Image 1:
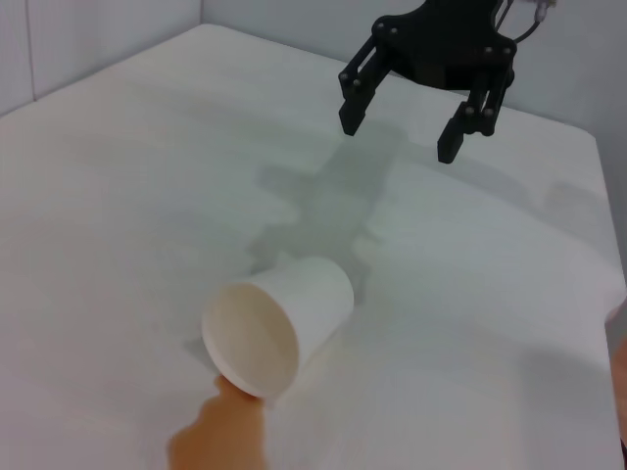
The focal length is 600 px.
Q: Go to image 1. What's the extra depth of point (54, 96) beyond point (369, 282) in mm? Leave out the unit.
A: 156
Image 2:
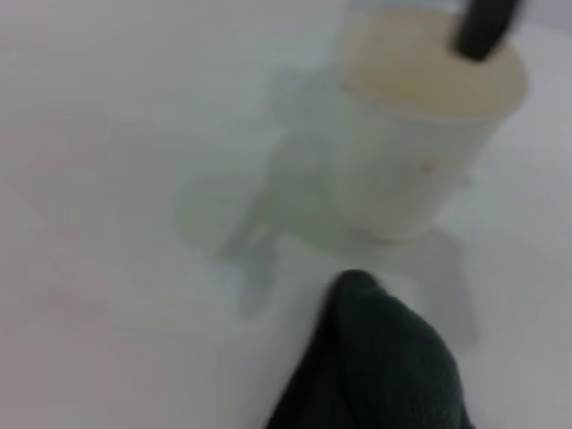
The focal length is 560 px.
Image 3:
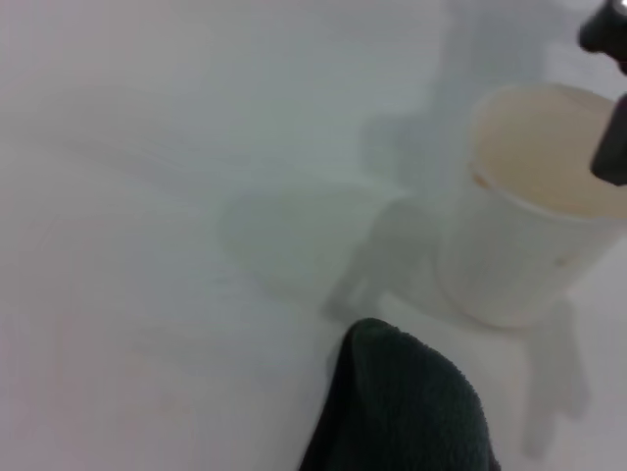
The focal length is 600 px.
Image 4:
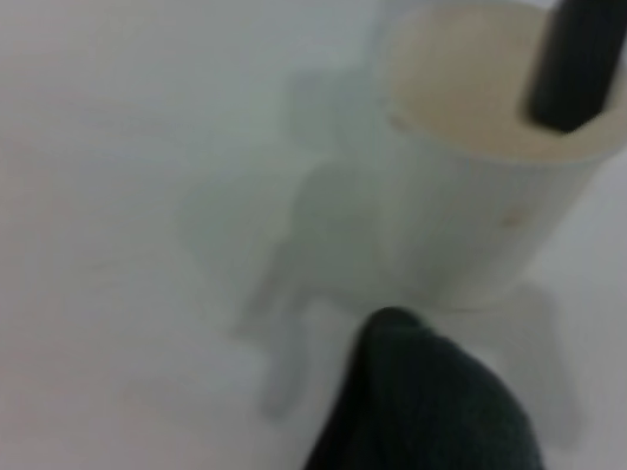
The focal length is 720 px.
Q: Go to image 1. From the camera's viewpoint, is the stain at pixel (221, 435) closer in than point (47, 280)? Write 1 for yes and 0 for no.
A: 1
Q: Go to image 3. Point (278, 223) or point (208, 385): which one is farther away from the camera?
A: point (278, 223)
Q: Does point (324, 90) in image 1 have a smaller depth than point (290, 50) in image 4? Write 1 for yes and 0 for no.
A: 0
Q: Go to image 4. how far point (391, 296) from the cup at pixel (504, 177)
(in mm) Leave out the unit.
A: 74
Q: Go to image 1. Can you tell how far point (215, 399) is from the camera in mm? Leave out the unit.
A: 349
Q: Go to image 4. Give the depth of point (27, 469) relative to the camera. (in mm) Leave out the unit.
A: 201
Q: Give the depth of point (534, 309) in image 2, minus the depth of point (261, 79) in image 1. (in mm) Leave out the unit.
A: -531
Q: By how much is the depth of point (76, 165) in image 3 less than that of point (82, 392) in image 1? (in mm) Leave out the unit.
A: 45
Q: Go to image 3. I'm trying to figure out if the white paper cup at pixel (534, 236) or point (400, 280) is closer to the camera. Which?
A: white paper cup at pixel (534, 236)
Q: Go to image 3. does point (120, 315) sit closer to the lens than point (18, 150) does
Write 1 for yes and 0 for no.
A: 1
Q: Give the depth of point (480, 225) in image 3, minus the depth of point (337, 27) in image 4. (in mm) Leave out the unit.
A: -124
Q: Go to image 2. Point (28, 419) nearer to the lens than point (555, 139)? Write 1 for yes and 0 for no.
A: 1
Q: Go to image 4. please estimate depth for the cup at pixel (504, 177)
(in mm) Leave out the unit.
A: 185
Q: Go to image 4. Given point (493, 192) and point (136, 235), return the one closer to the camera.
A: point (493, 192)
